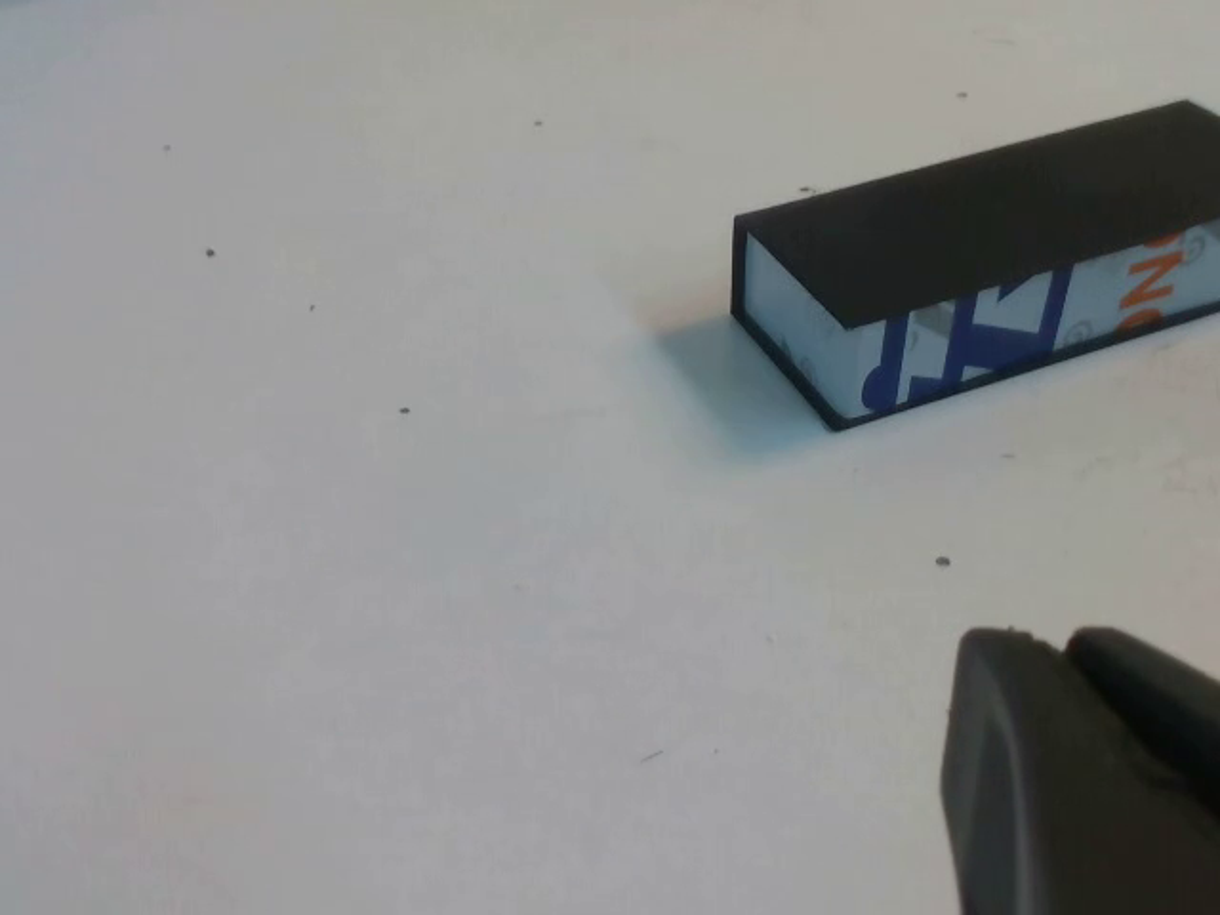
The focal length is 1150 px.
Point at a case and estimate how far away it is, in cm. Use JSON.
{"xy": [990, 269], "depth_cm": 31.8}
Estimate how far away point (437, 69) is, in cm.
51.0
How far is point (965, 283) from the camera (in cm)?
31.5
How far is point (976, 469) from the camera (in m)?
0.302
